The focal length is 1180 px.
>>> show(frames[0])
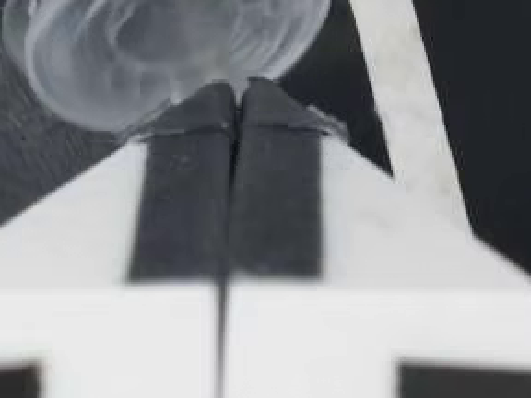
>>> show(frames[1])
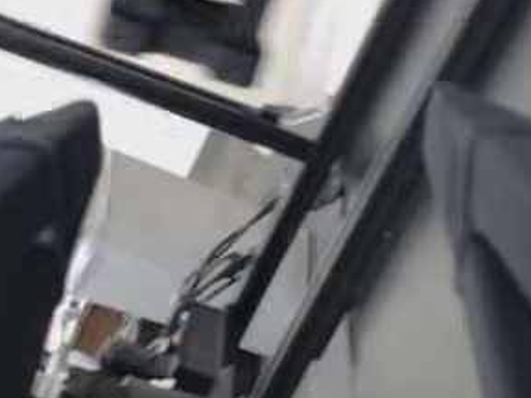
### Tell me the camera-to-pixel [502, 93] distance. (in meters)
It's 0.597 metres away.

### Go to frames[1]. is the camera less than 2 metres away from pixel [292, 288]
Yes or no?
yes

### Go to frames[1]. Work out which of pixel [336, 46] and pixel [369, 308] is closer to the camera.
Going with pixel [369, 308].

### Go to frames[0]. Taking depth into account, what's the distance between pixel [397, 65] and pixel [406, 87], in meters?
Estimated: 0.004 metres.

